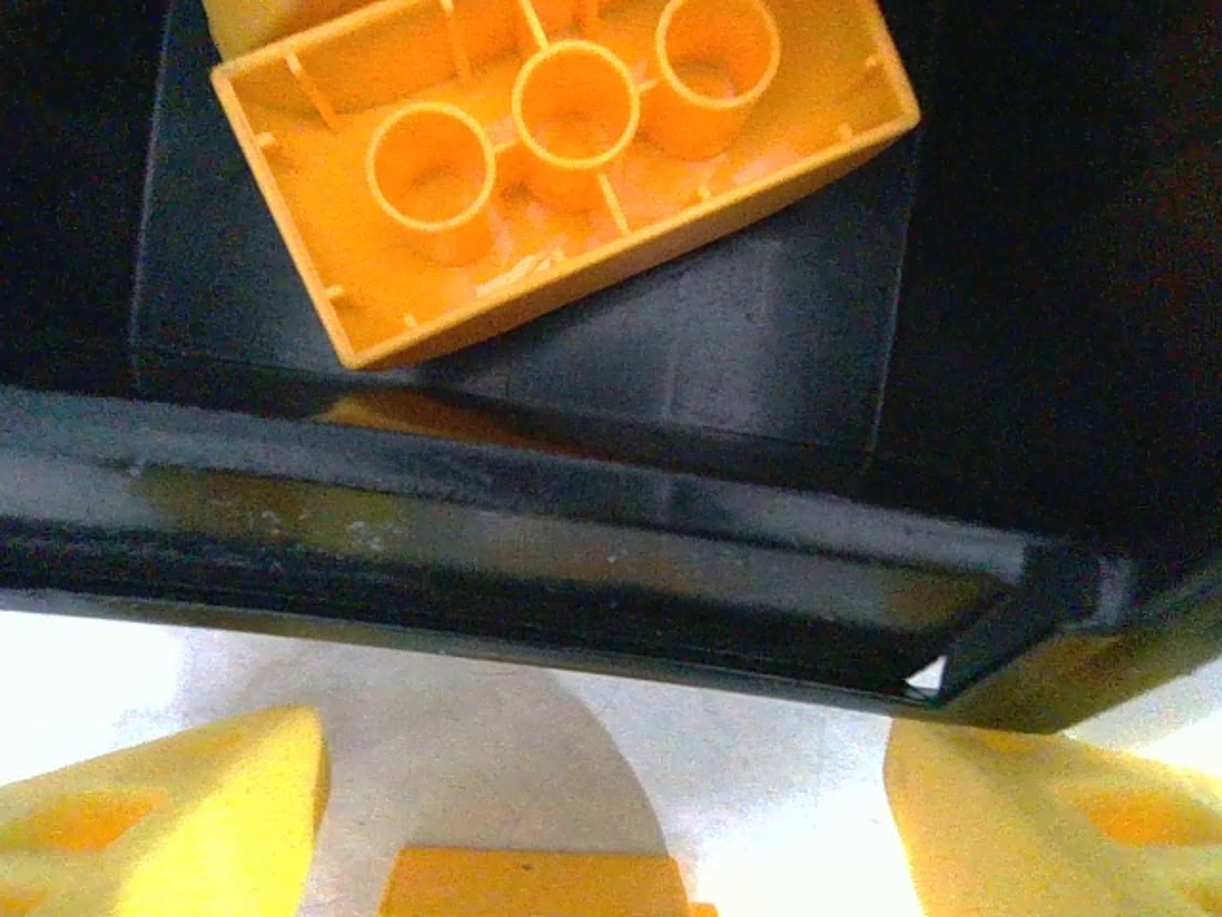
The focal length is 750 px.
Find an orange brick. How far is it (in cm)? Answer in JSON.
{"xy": [531, 885], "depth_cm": 9.8}
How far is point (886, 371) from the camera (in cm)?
10.1
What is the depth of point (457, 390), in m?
0.096
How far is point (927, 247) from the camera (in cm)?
9.6
